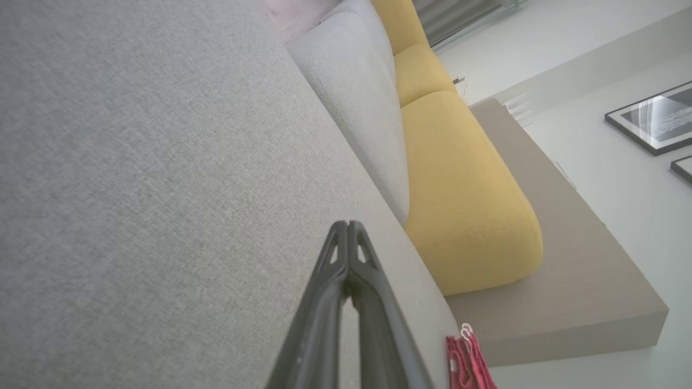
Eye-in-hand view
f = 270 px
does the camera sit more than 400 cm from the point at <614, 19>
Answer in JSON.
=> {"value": false}
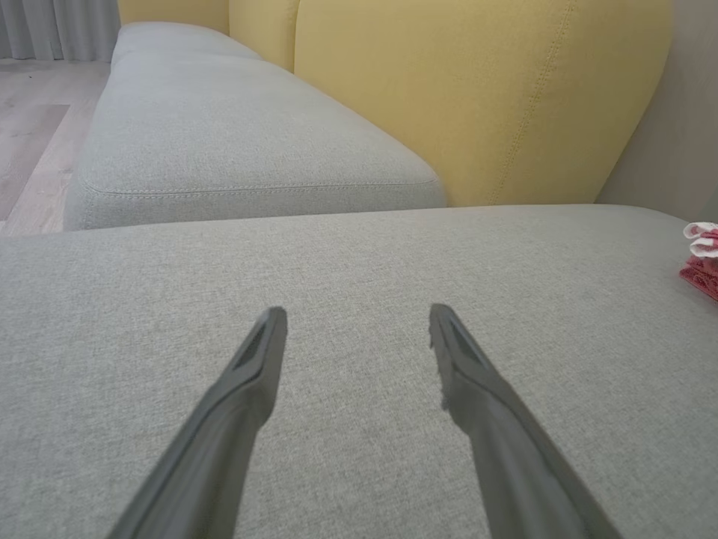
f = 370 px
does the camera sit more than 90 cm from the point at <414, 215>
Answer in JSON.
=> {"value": false}
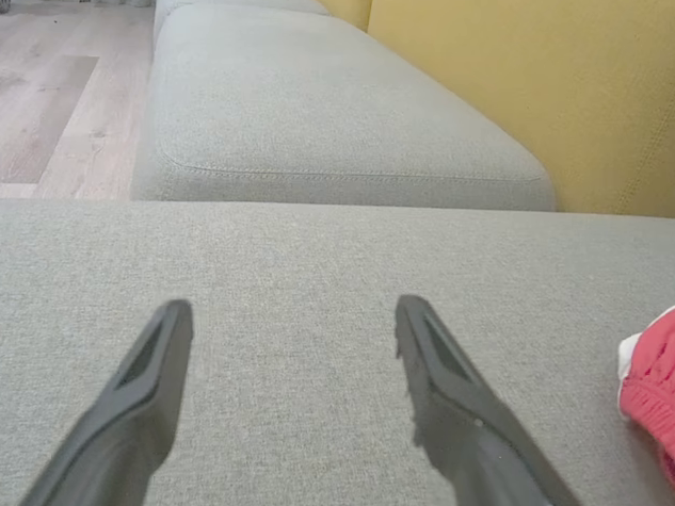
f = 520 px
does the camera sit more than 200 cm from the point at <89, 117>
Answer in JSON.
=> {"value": false}
